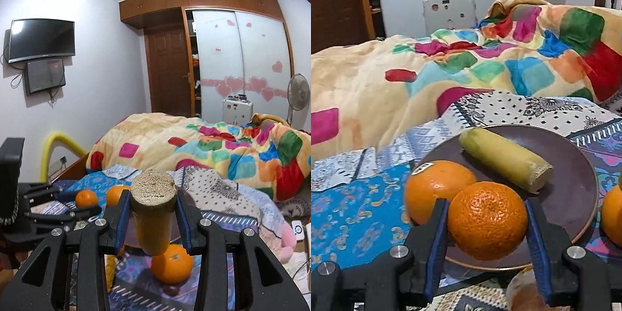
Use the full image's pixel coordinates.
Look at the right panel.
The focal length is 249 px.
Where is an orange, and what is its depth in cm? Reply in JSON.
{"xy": [433, 189], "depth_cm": 19.0}
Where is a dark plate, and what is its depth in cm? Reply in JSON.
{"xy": [573, 181], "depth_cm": 24.5}
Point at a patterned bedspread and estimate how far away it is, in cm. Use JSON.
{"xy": [334, 217], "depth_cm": 23.4}
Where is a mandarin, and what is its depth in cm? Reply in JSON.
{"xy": [487, 220], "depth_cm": 9.4}
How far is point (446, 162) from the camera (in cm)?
21.3
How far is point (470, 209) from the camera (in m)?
0.097
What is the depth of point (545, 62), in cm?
61.8
